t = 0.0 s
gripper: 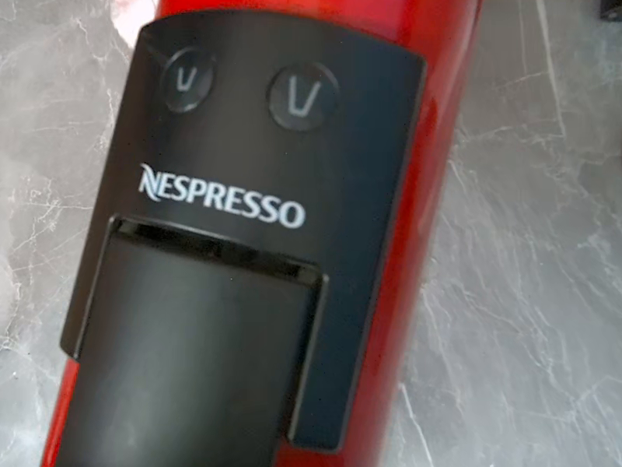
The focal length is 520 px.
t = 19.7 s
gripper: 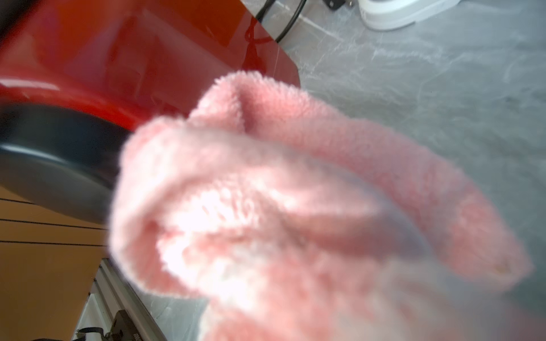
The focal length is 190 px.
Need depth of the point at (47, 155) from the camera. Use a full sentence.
The camera depth at the point at (47, 155) is 2.6 in.
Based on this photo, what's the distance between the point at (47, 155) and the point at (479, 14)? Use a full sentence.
Between the point at (47, 155) and the point at (479, 14), the distance is 11.1 in.
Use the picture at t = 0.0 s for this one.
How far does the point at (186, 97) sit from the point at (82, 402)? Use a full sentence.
From the point at (82, 402) to the point at (186, 97) it is 2.4 in.
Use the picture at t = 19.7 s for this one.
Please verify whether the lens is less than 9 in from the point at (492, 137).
yes
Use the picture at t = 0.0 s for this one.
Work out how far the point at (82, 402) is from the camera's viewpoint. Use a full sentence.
From the lens, the point at (82, 402) is about 3.8 in away.
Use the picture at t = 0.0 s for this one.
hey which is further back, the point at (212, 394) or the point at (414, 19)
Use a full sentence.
Measured from the camera, the farther of the point at (212, 394) and the point at (414, 19) is the point at (414, 19).
